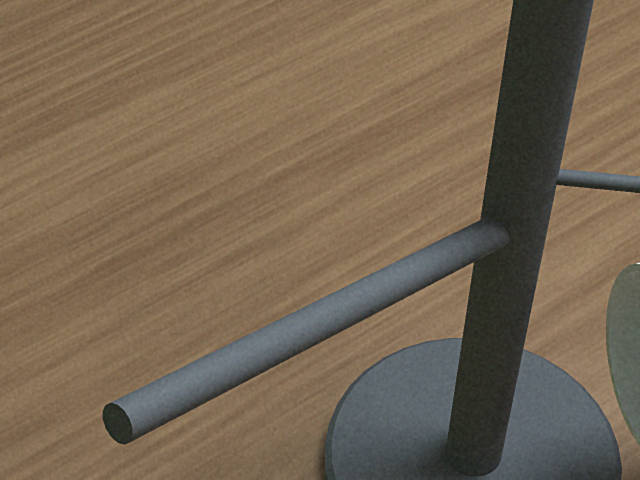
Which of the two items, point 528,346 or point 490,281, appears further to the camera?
point 528,346

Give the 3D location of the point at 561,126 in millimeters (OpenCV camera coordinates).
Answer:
(82, -38, 517)

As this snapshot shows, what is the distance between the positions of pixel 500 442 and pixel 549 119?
20.0cm

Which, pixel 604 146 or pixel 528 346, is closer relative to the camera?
pixel 528 346

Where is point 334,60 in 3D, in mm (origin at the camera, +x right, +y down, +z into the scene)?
(8, -102, 874)

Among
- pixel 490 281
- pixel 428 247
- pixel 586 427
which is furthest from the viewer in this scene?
pixel 586 427

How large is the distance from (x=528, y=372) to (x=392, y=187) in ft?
0.47

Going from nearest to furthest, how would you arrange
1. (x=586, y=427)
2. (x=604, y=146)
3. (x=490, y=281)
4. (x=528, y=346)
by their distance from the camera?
(x=490, y=281) → (x=586, y=427) → (x=528, y=346) → (x=604, y=146)

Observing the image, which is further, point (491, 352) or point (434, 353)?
point (434, 353)

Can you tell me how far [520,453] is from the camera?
2.254 feet

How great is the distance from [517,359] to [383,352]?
13.0cm

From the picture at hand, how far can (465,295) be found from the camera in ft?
2.51

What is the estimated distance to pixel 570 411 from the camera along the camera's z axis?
2.304 ft

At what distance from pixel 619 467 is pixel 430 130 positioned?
0.771 feet

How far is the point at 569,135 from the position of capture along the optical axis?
2.751 ft

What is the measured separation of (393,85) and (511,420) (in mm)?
240

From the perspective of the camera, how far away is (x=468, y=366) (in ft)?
2.05

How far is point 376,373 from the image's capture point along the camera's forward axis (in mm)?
714

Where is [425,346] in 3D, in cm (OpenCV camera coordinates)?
(5.0, 5.0, 72.5)

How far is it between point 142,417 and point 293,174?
39.6cm

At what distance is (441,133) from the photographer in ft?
2.75

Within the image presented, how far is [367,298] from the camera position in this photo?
0.50 metres

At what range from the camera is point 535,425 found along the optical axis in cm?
69.7
